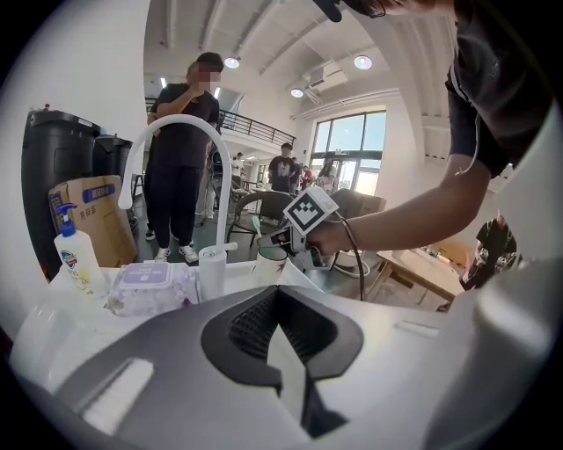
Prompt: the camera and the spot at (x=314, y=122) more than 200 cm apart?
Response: yes

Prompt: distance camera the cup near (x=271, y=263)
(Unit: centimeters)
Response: 30.9 cm

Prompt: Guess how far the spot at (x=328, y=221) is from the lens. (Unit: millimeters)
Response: 250 mm

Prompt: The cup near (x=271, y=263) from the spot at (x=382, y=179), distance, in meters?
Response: 4.622 m

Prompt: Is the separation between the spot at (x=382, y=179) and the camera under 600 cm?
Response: yes

